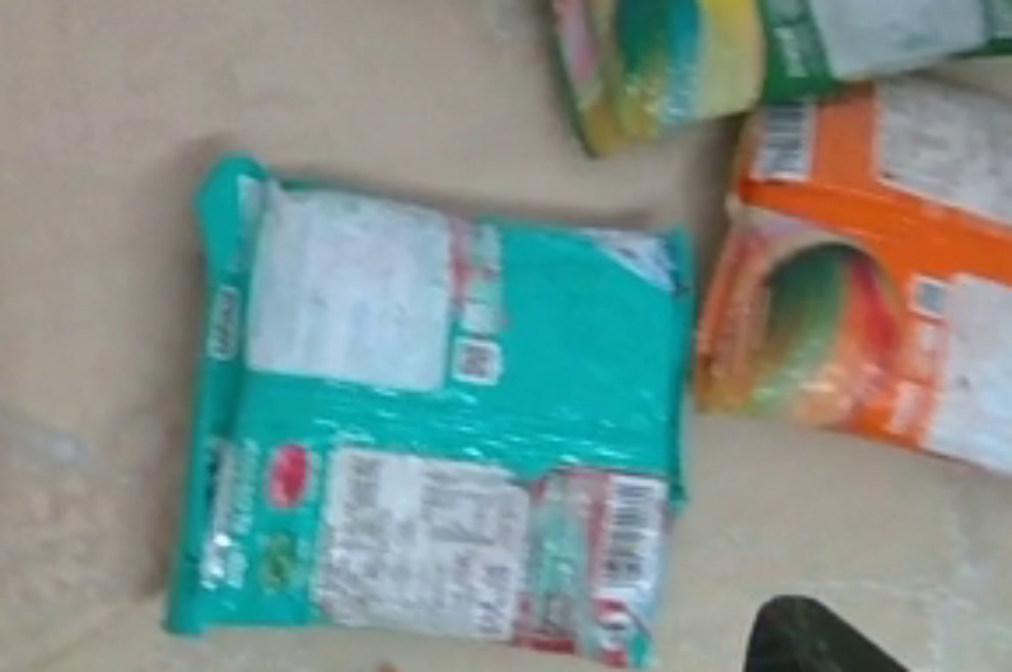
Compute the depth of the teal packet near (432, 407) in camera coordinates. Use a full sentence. Looking through the camera, the teal packet near (432, 407) is about 0.390 m away.
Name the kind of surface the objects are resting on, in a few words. A flat, pale beige surface
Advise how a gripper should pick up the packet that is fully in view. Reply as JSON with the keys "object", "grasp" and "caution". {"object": "teal packet", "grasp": "close the jaws on opposite sides of the packet's body, near its middle", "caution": "squeeze gently, as the shiny wrapper may slip or tear and the contents may be crushed"}
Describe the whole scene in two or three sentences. Three colourful, shiny packets lie on a pale beige surface: a teal one in full view, with an orange one and a green and yellow one partly cut off at the right and top. Their labels and barcodes are too blurry to read. A dark, rounded tip, probably part of the gripper, pokes in at the bottom right.
